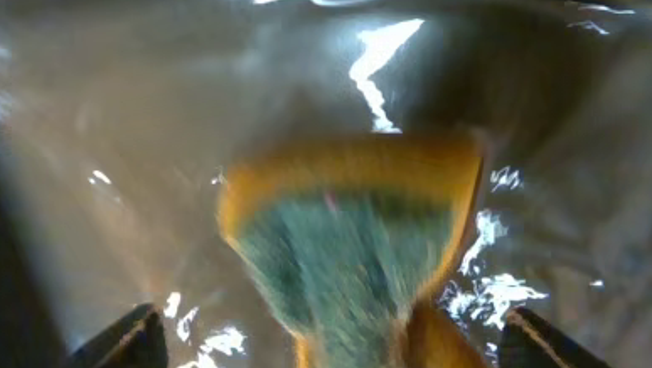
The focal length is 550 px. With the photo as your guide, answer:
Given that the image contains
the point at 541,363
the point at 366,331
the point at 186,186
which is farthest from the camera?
the point at 186,186

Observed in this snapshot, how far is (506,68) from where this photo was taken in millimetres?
114

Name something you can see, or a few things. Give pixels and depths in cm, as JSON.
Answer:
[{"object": "sponge", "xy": [361, 230], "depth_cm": 10.4}]

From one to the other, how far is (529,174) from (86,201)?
0.12 metres

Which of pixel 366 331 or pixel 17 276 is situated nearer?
pixel 366 331

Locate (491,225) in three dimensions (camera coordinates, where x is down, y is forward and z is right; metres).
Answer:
(0.009, 0.126, 0.038)

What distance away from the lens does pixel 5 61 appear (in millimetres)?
139

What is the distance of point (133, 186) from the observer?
146 millimetres

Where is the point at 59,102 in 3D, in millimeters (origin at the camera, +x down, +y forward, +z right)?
(-21, 140, -69)

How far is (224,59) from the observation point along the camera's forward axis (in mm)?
127

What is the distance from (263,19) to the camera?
12.1 cm

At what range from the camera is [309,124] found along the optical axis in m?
0.13

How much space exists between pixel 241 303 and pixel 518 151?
84mm

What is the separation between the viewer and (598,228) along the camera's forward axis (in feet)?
0.40

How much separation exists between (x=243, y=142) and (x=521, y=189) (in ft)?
0.22

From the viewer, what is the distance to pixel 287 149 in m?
0.13

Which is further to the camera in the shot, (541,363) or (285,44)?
(285,44)

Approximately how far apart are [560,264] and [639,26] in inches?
2.17
